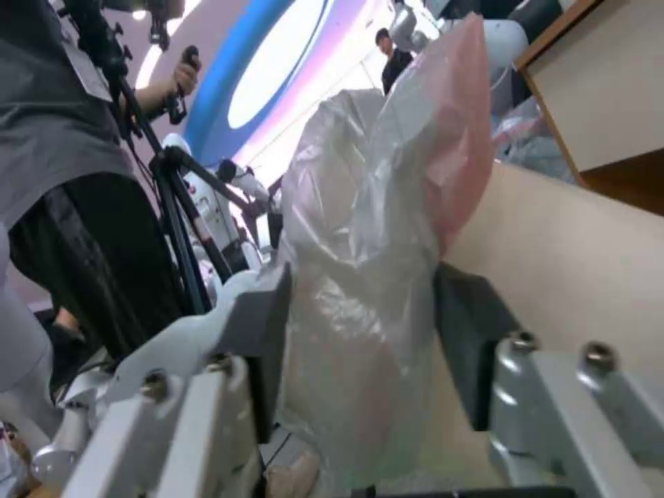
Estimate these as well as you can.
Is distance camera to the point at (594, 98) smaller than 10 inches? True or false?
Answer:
False.
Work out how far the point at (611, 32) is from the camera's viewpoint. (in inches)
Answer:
Seen from the camera, the point at (611, 32) lies at a depth of 15.3 inches.
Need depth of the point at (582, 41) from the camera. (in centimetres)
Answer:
Along the camera's viewing axis, the point at (582, 41) is 41.9 centimetres out.
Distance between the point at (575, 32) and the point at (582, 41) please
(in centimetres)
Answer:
The 3D distance between the point at (575, 32) and the point at (582, 41) comes to 1.2 centimetres.
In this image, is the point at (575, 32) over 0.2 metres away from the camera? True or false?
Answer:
True.
